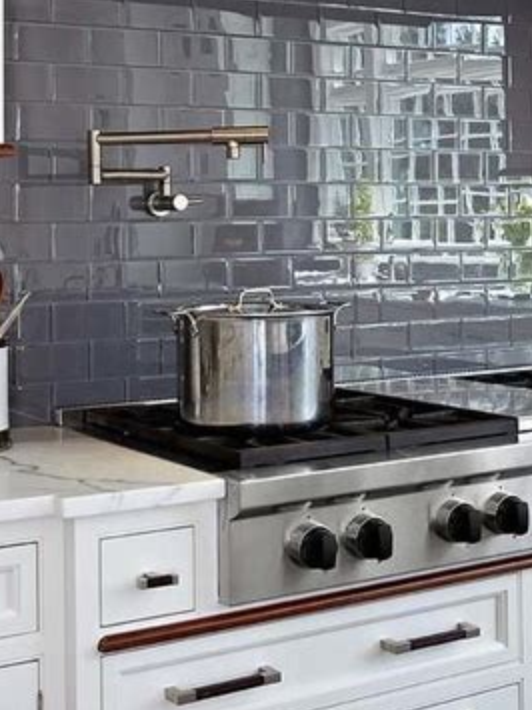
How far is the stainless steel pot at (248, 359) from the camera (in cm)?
245.9
